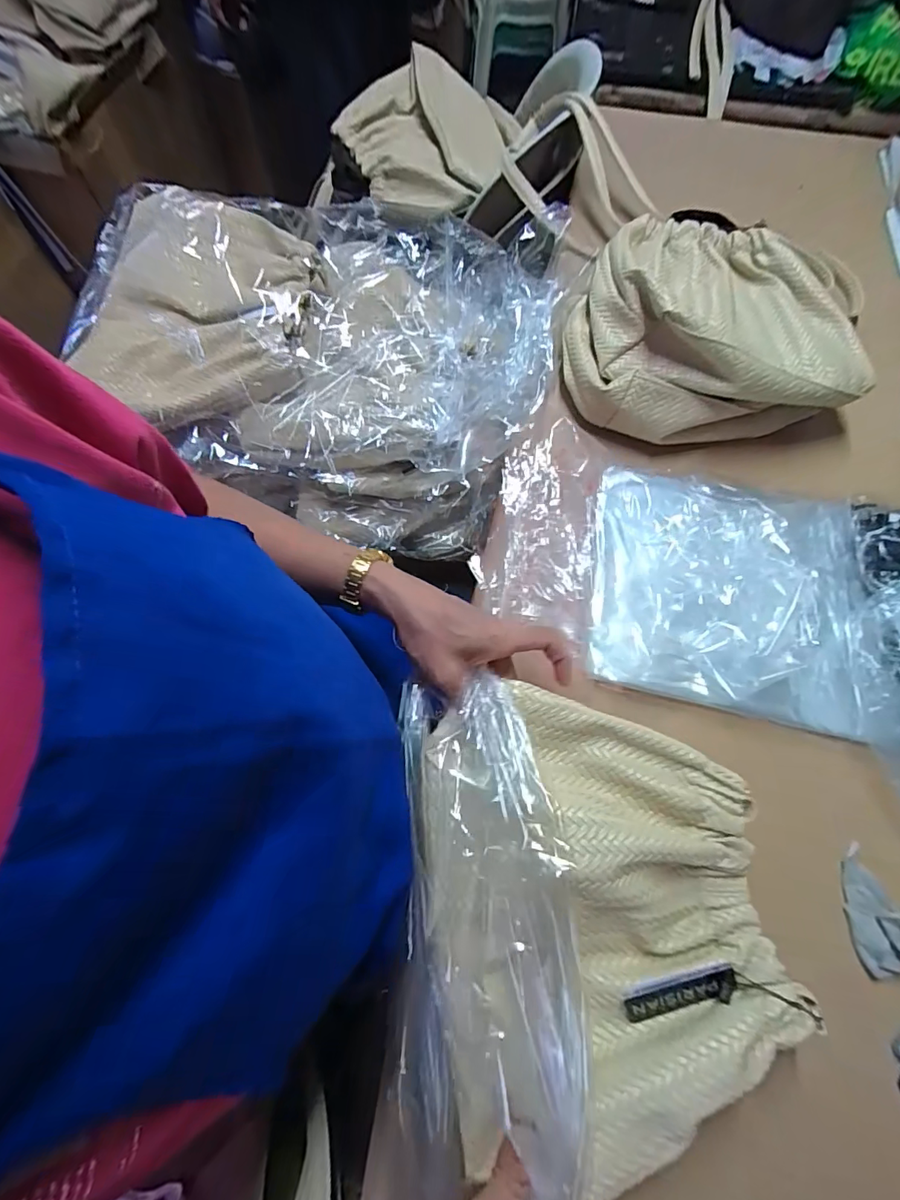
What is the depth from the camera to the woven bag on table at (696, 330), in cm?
51.8
